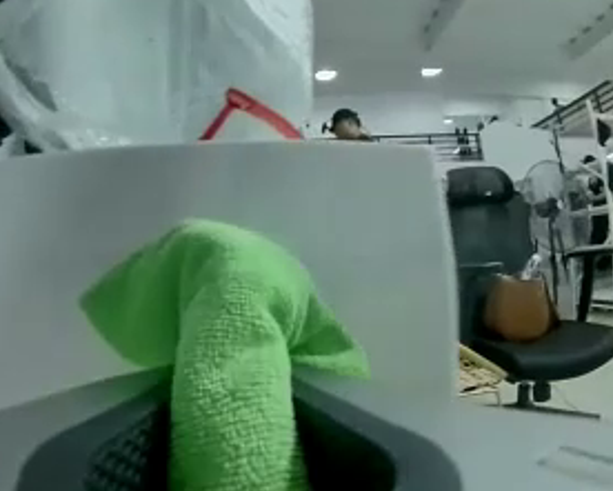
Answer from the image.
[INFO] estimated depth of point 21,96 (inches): 6.1
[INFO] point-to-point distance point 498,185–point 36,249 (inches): 66.8
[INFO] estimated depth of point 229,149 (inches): 5.0
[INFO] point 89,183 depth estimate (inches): 4.8
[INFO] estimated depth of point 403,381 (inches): 5.2
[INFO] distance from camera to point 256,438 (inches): 3.0
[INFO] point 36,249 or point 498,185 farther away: point 498,185
